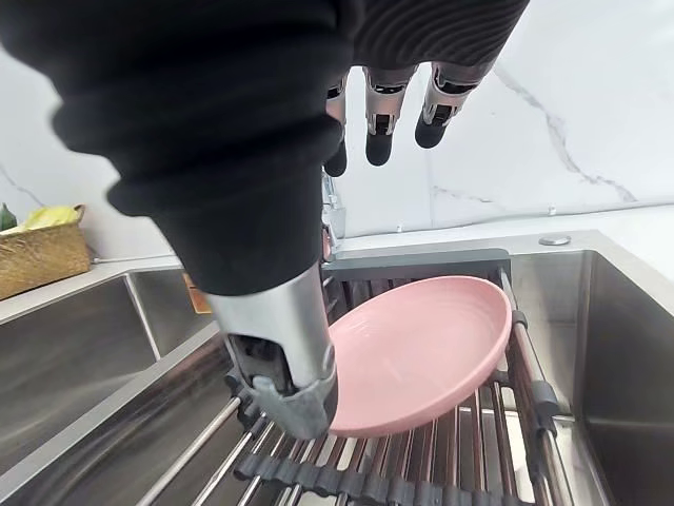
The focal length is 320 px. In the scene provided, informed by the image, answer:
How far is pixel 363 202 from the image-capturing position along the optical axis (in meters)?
0.523

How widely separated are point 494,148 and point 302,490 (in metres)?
0.462

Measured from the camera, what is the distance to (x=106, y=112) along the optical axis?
40 millimetres

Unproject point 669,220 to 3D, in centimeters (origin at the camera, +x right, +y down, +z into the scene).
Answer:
(42.5, -5.5, 38.9)

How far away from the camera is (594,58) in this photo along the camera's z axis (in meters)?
0.387

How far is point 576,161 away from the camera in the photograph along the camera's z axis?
41.4cm

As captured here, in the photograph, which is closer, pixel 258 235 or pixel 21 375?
pixel 258 235

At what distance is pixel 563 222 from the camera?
16.87 inches

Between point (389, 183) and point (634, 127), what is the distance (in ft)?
1.013

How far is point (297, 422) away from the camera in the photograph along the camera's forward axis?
79 millimetres

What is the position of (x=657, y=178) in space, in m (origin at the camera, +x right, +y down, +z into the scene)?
(0.408, -0.107, 0.387)

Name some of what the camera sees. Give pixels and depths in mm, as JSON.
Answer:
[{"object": "plate", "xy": [421, 353], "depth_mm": 258}]

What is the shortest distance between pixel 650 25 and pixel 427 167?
0.297 metres

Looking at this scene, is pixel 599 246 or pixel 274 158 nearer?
pixel 274 158

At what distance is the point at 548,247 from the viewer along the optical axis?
0.354m

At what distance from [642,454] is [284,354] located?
29.7 cm

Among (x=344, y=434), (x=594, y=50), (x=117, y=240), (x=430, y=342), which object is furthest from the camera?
(x=117, y=240)

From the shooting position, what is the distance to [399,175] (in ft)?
1.623
